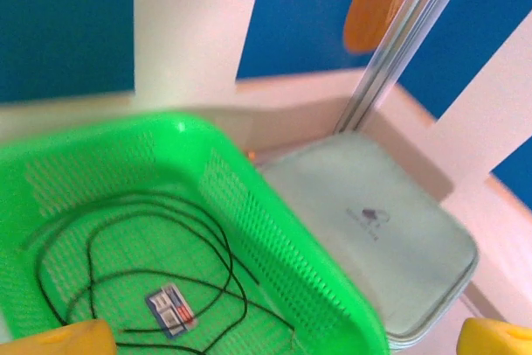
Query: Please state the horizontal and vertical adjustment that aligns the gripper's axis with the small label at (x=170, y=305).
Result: left by 11.9 centimetres / down by 17.7 centimetres
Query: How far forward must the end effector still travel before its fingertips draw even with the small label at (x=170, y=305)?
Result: 21.3 centimetres
